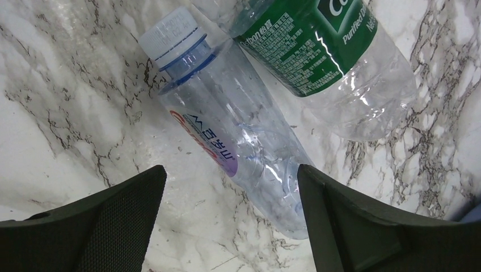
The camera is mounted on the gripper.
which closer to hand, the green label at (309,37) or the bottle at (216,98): bottle
